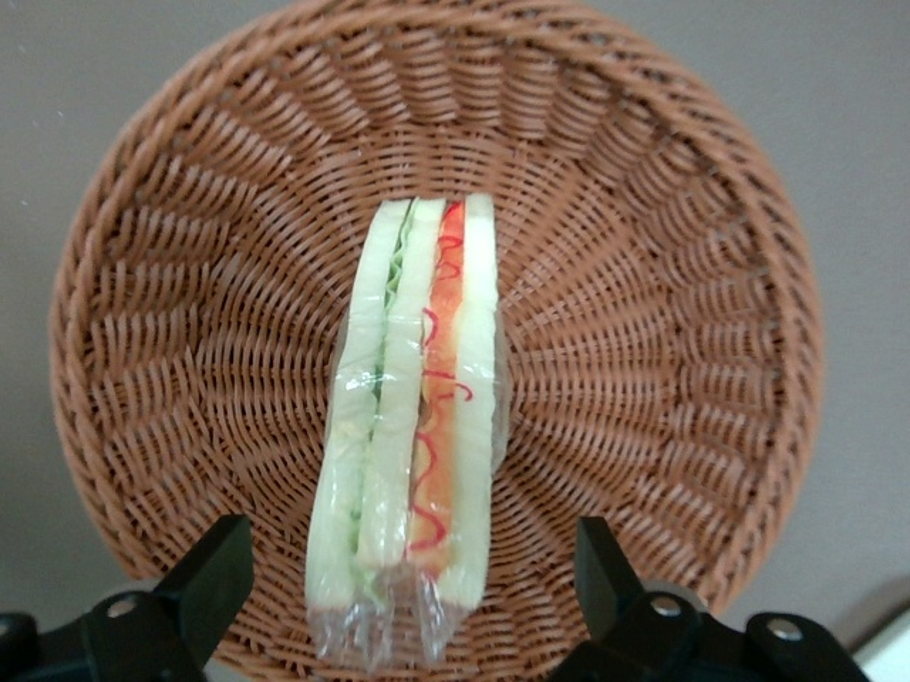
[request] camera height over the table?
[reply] Approximately 25.8 cm
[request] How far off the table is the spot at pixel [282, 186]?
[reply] Approximately 1.5 cm
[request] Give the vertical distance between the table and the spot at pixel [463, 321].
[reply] Approximately 7.6 cm
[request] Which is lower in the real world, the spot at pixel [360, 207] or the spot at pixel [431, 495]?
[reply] The spot at pixel [360, 207]
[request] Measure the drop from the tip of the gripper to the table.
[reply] Approximately 10.7 cm
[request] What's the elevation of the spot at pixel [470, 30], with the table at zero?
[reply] Approximately 5.3 cm
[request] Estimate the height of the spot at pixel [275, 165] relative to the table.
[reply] Approximately 2.0 cm
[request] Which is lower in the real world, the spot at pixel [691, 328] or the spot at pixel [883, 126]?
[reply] The spot at pixel [883, 126]
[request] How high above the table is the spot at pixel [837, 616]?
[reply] Approximately 0.0 cm
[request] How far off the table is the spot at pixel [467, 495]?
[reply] Approximately 11.2 cm
